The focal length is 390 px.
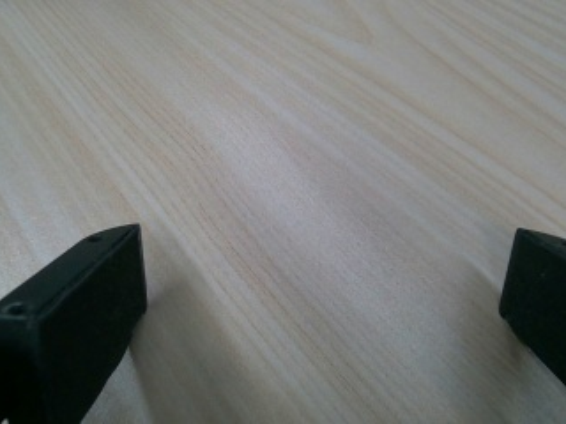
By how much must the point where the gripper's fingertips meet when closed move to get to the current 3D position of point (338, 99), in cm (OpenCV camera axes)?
(1.0, -4.5, 1.8)

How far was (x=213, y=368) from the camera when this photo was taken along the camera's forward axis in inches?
3.60

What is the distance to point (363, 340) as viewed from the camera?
0.094 metres

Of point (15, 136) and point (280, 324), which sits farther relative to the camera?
point (15, 136)

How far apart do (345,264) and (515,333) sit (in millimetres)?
43

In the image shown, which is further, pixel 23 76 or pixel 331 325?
pixel 23 76

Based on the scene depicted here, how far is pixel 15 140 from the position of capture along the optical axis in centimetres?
12.4

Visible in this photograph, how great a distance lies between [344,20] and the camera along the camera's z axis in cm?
15.0

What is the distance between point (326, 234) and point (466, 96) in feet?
0.238

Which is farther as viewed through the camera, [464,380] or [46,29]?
[46,29]

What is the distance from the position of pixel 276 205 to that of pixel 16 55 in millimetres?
117

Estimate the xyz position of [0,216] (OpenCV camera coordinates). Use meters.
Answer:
(-0.082, 0.001, 0.111)

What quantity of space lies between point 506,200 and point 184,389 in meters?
0.102

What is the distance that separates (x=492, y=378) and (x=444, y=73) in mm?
101

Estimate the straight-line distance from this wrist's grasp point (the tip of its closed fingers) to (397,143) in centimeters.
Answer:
4.0

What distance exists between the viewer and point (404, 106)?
0.424ft

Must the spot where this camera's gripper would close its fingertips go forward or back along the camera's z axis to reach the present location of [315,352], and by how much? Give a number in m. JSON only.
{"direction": "back", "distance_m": 0.019}

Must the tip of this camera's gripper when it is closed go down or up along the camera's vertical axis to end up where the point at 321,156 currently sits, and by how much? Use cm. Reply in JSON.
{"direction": "up", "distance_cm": 2.4}

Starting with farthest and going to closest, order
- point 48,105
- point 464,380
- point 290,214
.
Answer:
point 48,105
point 290,214
point 464,380

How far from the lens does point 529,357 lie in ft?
0.304

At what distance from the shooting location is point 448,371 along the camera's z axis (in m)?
0.091

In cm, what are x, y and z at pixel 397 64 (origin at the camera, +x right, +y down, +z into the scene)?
(4.1, -5.3, 13.8)

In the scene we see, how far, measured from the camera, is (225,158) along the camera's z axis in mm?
120

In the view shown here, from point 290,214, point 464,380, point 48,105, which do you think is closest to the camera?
point 464,380

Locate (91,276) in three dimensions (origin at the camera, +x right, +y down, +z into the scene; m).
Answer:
(-0.032, 0.011, 0.065)

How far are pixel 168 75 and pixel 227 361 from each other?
10.0 cm

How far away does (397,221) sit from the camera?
0.109m
